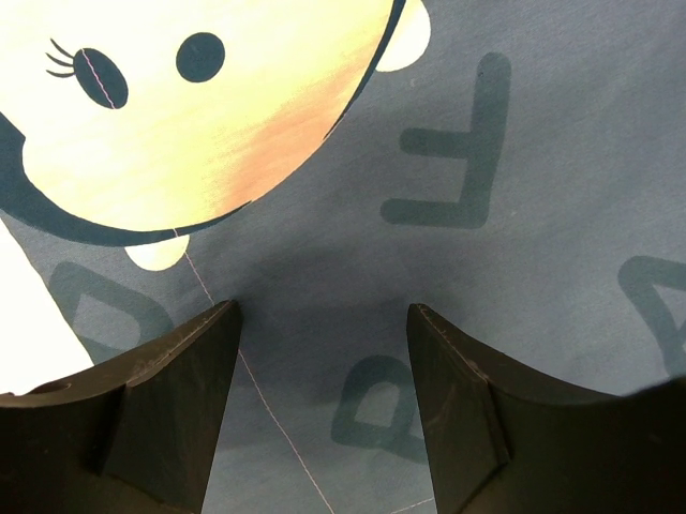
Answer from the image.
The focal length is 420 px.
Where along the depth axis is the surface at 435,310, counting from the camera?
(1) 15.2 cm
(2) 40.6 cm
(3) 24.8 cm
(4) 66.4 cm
(1)
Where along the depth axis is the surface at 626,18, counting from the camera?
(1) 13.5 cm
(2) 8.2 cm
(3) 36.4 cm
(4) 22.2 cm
(1)
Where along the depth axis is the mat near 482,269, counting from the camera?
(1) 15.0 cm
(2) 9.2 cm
(1)
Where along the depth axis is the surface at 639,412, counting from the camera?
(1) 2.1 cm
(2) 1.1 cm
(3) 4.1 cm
(3)
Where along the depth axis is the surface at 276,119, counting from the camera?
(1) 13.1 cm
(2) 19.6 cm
(1)
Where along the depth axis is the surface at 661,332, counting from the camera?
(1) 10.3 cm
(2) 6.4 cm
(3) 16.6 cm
(3)
